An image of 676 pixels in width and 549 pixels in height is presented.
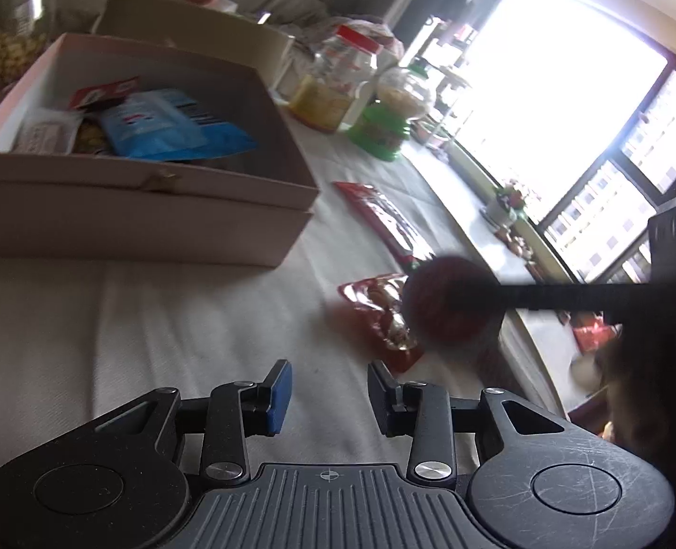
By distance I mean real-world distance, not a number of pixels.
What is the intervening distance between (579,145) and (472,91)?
121.4cm

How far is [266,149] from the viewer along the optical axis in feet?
0.855

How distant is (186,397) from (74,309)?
73 millimetres

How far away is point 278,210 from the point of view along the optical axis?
0.649 feet

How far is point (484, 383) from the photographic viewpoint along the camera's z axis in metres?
0.274

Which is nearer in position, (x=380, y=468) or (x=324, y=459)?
(x=380, y=468)

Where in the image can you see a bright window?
(564, 112)

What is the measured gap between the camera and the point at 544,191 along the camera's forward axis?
2578 mm

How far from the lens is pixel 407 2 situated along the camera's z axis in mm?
1596

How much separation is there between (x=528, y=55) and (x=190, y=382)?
11.616 ft

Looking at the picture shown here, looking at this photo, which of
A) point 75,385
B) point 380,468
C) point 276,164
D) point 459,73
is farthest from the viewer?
point 459,73

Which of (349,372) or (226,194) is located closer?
(226,194)

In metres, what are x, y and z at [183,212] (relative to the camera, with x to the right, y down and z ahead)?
(-0.080, -0.033, 0.171)

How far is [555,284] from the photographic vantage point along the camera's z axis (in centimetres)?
13.0

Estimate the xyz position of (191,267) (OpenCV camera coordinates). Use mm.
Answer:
(-88, -5, 201)

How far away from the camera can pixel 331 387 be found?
196 millimetres

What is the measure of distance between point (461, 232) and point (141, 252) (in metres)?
0.404

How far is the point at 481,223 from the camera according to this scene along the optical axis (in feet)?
8.273
